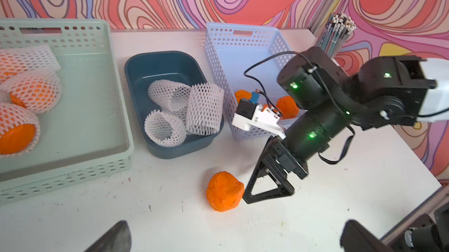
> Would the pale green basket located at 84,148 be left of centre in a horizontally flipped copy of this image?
no
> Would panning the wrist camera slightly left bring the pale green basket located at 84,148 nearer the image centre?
yes
